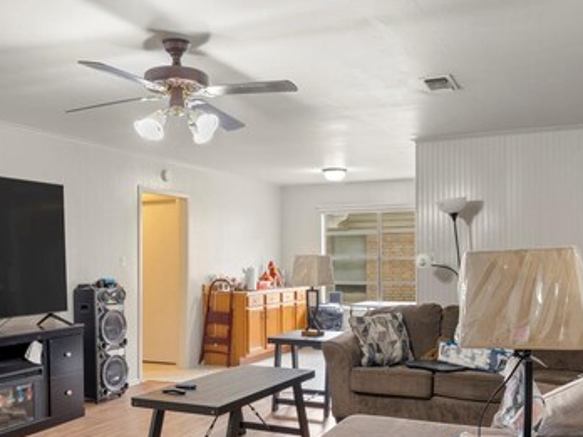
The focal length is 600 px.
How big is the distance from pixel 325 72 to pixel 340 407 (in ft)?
8.02

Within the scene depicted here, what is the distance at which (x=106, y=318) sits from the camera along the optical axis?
5.43 metres

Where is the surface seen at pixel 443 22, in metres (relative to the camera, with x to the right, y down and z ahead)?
(0.72, -0.92, 2.89)

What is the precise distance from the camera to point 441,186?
5613 millimetres

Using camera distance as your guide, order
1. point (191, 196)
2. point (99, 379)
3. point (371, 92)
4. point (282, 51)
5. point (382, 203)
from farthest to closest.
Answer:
point (382, 203)
point (191, 196)
point (99, 379)
point (371, 92)
point (282, 51)

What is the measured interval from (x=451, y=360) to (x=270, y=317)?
372 centimetres

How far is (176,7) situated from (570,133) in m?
3.76

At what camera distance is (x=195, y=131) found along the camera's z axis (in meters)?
3.35

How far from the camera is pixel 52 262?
489 cm

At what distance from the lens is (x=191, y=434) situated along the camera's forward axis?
4.36m

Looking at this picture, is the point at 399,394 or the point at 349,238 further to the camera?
the point at 349,238

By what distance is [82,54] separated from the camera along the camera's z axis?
3.34 meters

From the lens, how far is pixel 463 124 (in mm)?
5055

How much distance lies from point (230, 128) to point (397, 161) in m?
3.75

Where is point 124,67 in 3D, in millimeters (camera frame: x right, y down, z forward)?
(-959, -862, 3580)

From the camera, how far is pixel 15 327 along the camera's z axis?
4.85 m

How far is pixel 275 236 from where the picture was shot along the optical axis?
9.18m

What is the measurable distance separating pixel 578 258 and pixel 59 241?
14.2 ft

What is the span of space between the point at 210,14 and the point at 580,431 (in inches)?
89.9

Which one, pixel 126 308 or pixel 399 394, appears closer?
pixel 399 394

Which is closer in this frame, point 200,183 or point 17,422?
point 17,422

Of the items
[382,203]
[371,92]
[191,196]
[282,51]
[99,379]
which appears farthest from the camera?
[382,203]

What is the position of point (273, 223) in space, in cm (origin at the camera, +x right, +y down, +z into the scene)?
(-26, 9, 913)
